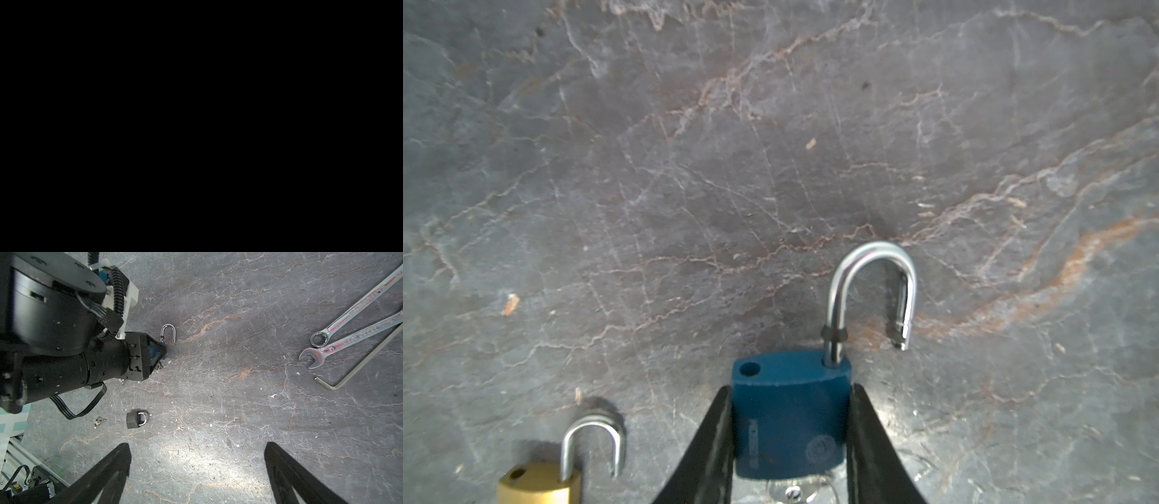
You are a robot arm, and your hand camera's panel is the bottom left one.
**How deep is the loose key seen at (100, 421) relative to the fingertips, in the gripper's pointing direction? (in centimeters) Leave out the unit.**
20.3

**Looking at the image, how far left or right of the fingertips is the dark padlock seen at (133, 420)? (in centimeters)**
left: 13.4

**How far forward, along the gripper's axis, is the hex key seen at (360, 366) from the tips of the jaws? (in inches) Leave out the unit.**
4.2

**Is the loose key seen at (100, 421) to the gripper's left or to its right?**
left

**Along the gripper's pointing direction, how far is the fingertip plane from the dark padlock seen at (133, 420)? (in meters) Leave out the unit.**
0.165

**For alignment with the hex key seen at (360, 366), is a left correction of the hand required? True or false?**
False.

